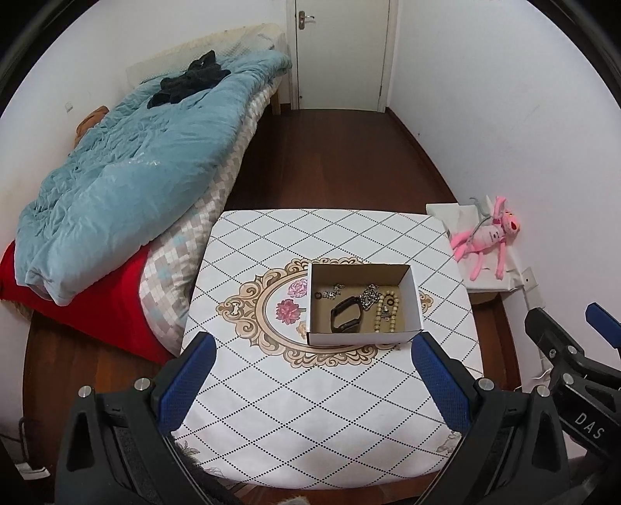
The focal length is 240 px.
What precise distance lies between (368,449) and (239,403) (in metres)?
0.219

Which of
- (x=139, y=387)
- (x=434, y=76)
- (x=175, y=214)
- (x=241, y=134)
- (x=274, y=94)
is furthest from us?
(x=274, y=94)

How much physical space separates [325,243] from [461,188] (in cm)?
100.8

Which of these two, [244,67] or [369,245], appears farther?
[244,67]

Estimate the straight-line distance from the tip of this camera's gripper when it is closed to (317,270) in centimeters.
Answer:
27.1

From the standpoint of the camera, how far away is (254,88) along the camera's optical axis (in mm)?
982

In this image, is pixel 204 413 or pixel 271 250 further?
pixel 271 250

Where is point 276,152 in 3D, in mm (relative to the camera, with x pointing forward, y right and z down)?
(1472, -238, -750)

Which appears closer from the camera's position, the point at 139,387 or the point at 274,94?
the point at 139,387

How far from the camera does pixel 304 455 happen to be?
0.278 m

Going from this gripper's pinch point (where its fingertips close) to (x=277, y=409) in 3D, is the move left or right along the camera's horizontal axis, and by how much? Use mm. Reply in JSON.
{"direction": "left", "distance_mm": 54}

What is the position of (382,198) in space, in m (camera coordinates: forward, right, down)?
(1.224, 0.386, -0.354)

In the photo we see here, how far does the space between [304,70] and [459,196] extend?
65.19 inches

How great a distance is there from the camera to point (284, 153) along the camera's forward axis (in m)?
1.466

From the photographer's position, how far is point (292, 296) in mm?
431

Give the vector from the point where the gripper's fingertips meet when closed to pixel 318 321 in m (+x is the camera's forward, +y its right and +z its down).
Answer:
(0.271, 0.011, 0.063)

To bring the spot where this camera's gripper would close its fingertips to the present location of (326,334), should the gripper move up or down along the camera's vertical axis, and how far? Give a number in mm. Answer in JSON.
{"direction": "down", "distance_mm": 65}

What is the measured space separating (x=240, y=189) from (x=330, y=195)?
1.669ft

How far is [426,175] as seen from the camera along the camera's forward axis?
1.367 meters

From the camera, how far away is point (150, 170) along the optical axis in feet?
1.372

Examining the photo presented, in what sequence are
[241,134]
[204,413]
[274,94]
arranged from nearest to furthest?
[204,413]
[241,134]
[274,94]

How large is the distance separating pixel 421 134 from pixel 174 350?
5.971ft

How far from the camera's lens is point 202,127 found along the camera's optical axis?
55.3cm

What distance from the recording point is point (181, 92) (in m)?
0.955

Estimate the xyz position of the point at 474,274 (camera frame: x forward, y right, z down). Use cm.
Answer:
(72.3, 59.0, 3.8)

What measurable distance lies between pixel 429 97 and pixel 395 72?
714mm

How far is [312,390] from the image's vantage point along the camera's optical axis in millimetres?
339
